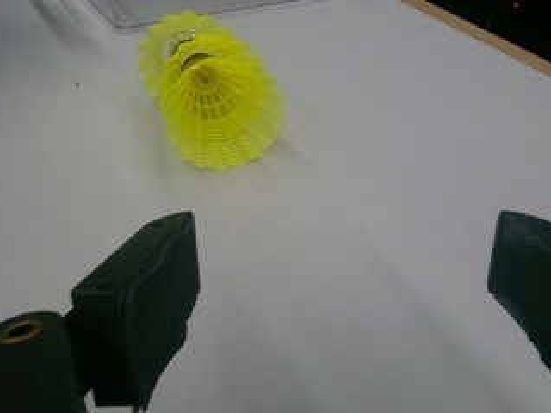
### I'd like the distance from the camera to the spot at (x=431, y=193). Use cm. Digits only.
22.4

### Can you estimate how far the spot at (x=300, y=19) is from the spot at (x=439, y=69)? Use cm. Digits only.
15.1

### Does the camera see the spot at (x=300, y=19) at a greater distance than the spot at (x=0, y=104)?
yes

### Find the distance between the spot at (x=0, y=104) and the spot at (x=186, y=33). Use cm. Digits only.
12.7

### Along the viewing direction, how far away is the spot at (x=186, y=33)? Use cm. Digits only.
22.4

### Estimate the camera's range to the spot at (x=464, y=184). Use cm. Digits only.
23.2

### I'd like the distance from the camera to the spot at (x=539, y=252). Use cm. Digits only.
7.3

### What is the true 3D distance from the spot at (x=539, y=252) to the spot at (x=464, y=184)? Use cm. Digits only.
17.5

